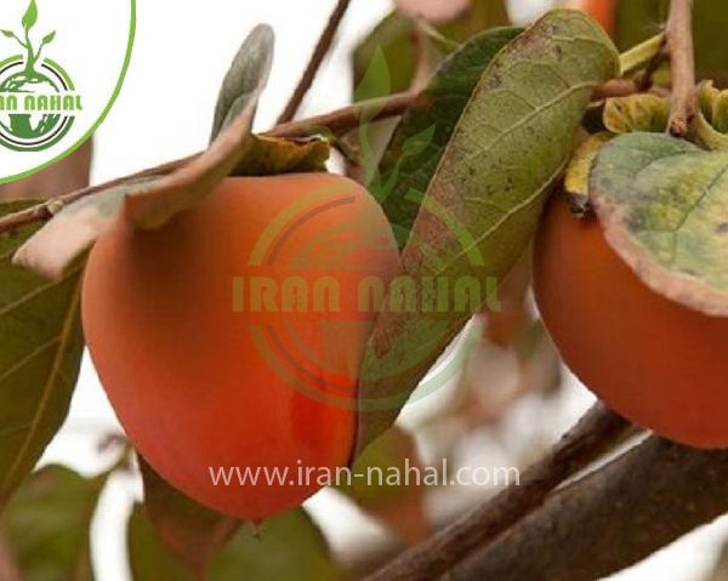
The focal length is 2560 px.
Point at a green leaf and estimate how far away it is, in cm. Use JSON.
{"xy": [485, 199], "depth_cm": 56.4}
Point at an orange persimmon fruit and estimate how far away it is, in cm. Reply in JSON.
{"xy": [240, 336], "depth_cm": 56.9}
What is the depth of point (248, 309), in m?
0.567
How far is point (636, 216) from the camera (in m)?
0.541
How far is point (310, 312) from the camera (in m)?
0.574
